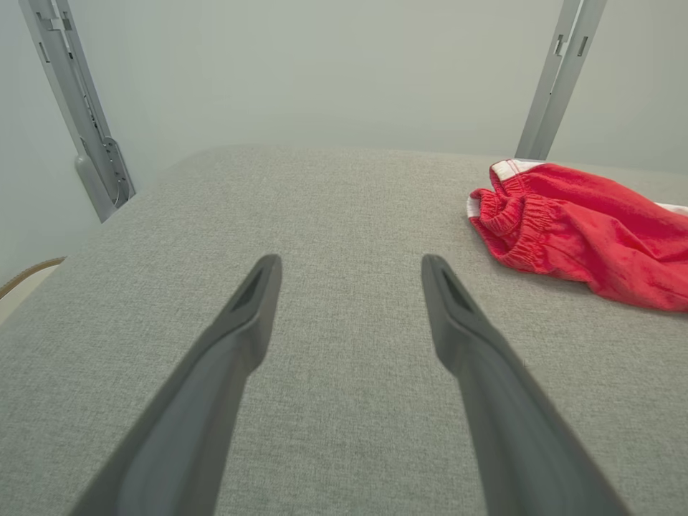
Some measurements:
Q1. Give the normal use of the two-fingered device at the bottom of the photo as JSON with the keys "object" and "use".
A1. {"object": "gripper", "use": "grasping and holding objects"}

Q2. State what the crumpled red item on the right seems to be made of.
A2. It seems to be made of woven fabric.

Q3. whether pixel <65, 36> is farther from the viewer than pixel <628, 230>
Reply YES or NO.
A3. YES

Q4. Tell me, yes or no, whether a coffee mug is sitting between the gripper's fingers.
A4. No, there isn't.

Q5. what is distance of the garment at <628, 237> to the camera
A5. 27.0 cm

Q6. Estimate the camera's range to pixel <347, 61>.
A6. 69.2 cm

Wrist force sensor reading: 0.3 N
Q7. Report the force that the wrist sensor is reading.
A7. The wrist sensor is reading 0.3 N.

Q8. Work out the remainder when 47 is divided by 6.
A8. The remainder is 5.

